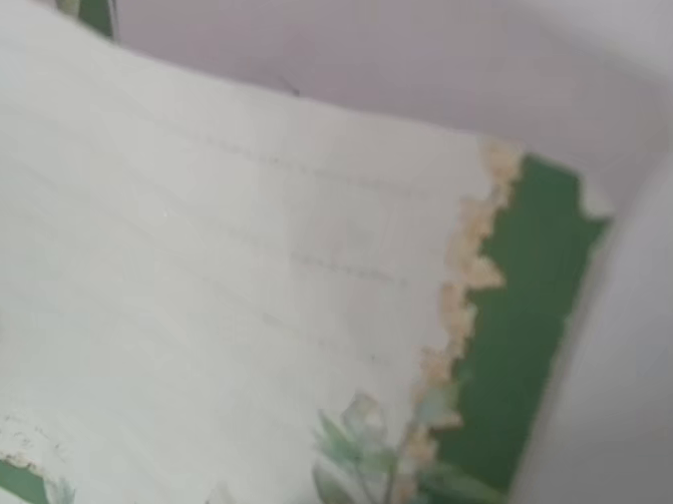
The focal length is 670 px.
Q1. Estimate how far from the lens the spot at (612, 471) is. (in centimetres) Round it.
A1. 7 cm

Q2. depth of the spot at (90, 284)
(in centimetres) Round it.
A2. 11 cm

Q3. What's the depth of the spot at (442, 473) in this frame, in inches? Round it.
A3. 3 in

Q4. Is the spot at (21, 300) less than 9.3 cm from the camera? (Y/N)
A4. N

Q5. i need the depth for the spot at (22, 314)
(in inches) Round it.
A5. 5 in

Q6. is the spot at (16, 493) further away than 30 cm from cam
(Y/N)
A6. N

